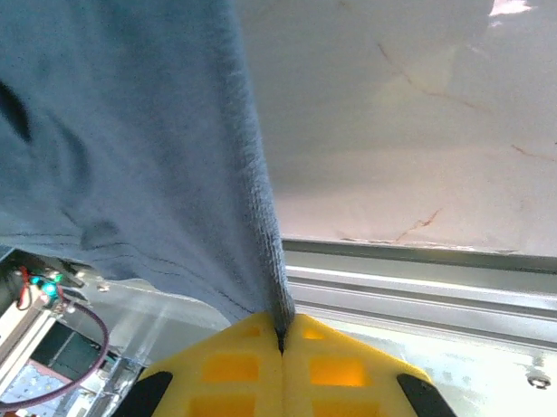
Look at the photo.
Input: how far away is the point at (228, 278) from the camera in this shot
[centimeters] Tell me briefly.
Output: It's roughly 14.2 centimeters from the lens.
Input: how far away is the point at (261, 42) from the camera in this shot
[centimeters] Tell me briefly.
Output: About 8.9 centimeters from the camera.
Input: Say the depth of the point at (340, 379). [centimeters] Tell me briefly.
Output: It's 7.2 centimeters away.
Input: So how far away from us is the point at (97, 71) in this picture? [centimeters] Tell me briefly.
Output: It's 10.4 centimeters away.
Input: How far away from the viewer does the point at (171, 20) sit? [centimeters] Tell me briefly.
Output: Its depth is about 8.5 centimeters.
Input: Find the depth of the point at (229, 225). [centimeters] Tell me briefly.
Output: About 12.1 centimeters from the camera.
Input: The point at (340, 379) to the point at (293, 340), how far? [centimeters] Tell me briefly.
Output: About 1.2 centimeters, straight-line.
